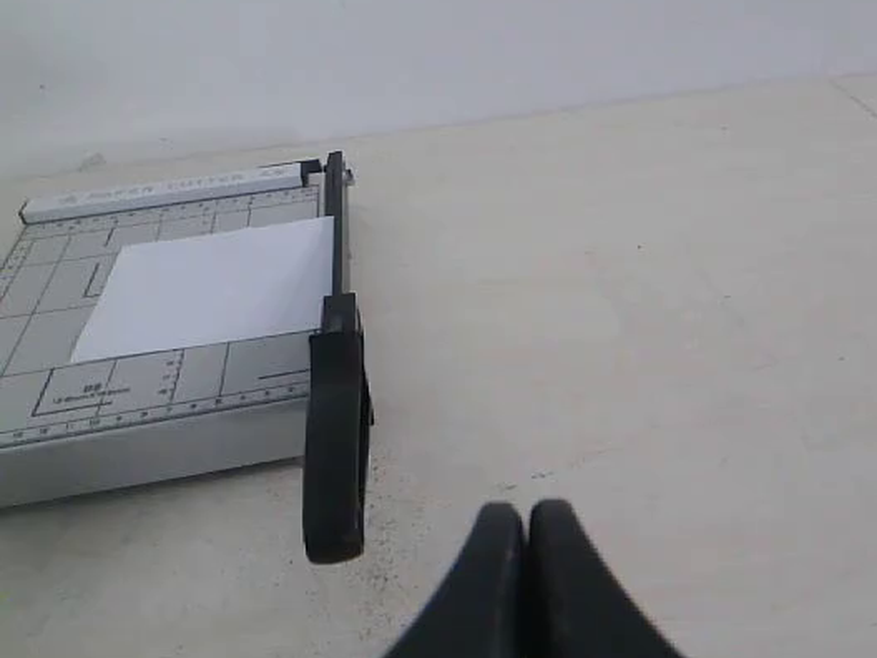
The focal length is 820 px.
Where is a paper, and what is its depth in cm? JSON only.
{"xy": [249, 283], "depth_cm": 42.3}
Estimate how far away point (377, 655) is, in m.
0.291
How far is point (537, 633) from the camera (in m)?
0.095
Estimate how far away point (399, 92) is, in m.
0.642
